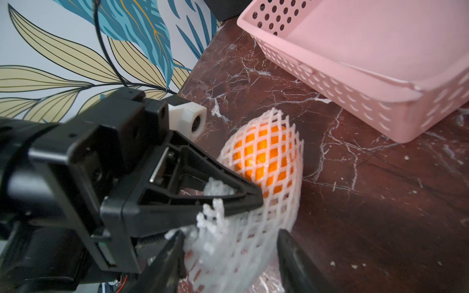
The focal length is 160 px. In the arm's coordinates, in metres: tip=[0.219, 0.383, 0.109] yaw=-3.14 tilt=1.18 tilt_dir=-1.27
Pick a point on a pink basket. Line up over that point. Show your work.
Pink basket: at (380, 54)
Where the gripper would land: (231, 238)
Error right in the image ≈ 0.141 m
Error up in the image ≈ 0.171 m
Image right, in the arm's axes = (cos(yaw), sin(yaw)) = (cos(-3.14), sin(-3.14)) = (-1.000, -0.002)
Image up, in the arm's axes = (-sin(yaw), cos(yaw)) = (0.002, -1.000)
Move = error right × image right + error up × image up = 0.141 × (-1.000, -0.002) + 0.171 × (0.002, -1.000) = (-0.141, -0.171) m
Goal = tip + move = (0.219, 0.383) + (-0.141, -0.171) = (0.078, 0.212) m
Distance to move = √((-0.141)² + (-0.171)²) = 0.222 m
Lined up before the move (within 0.02 m)? 0.222 ≥ 0.02, so no
